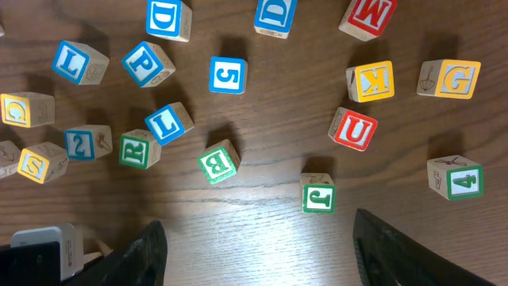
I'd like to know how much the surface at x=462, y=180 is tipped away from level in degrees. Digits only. 3
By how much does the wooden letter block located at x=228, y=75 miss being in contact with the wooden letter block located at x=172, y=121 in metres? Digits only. 0.038
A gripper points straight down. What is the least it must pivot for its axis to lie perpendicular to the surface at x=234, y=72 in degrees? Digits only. 1
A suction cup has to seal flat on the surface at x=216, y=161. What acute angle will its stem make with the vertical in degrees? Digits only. 1
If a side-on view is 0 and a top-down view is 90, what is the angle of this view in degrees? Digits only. 76
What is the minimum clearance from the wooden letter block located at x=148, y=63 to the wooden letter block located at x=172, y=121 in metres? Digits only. 0.022
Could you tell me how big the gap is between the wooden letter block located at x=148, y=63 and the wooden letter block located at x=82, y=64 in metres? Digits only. 0.030
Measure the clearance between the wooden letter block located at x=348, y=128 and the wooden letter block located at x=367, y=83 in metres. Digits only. 0.008
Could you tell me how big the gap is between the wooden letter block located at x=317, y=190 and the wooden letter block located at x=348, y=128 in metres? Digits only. 0.036
